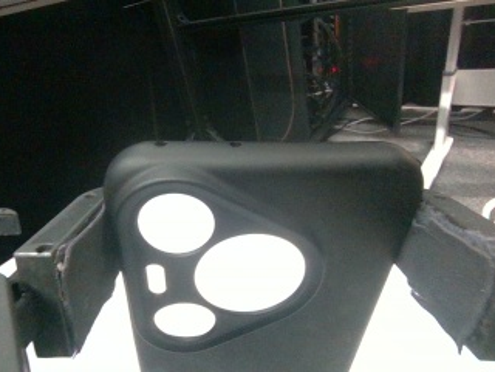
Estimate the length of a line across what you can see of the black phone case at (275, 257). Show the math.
Real span ≈ 7.1 cm
Endpoints: (119, 257), (395, 257)
Span in the image = 395 − 119 = 276 px
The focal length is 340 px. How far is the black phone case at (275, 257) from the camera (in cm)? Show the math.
Depth = focal length × real span ÷ span in the image = 340 × 7.1 ÷ 276 = 8.7 cm
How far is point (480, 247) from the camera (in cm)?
6.7
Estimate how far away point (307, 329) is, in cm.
9.4
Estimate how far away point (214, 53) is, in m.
1.487
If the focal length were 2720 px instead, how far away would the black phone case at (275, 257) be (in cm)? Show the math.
Depth = focal length × real span ÷ span in the image = 2720 × 7.1 ÷ 276 = 70.0 cm
